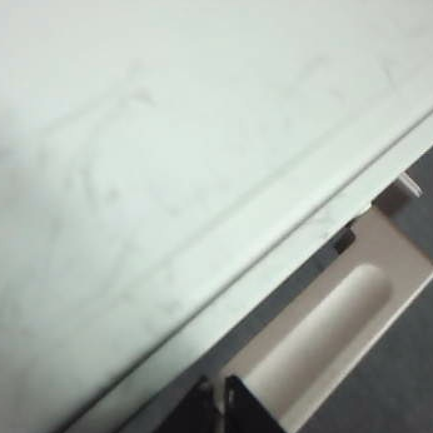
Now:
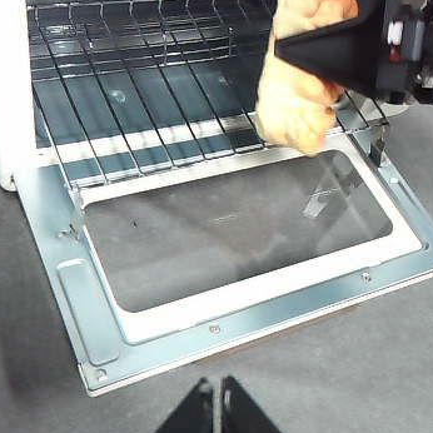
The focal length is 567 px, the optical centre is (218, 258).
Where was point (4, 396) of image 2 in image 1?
out of view
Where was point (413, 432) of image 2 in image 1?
out of view
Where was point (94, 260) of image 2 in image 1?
out of view
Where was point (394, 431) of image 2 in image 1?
out of view
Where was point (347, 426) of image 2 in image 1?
out of view
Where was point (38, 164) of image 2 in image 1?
out of view
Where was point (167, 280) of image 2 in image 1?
out of view
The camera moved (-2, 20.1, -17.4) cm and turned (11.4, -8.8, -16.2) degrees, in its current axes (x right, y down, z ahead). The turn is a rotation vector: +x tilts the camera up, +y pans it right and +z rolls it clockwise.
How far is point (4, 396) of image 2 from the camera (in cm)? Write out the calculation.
Match in image 1: out of view, so can't triangulate
Depth ≈ 34.3 cm
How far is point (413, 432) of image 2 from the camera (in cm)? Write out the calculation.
Match in image 1: out of view, so can't triangulate
Depth ≈ 39.2 cm
